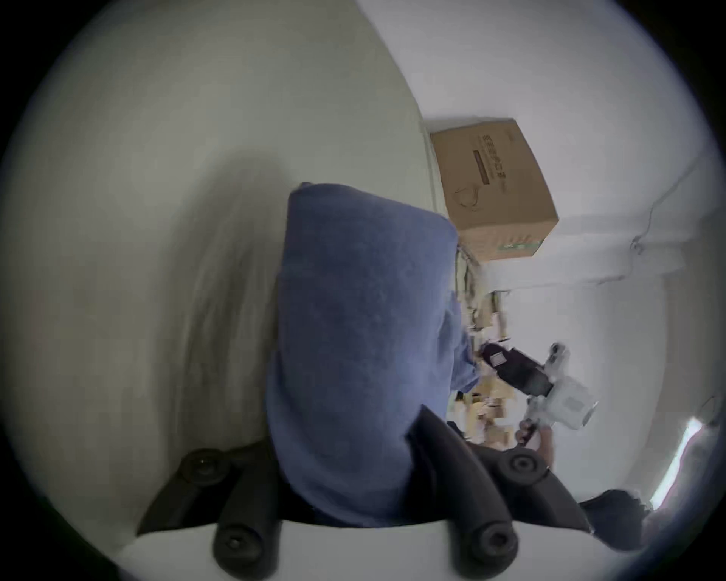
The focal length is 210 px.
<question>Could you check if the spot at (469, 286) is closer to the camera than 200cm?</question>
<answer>Yes.</answer>
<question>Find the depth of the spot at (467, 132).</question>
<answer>Around 82.6cm.</answer>
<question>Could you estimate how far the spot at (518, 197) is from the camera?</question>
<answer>Around 70.9cm.</answer>
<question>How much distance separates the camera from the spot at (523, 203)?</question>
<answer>Around 69.8cm.</answer>
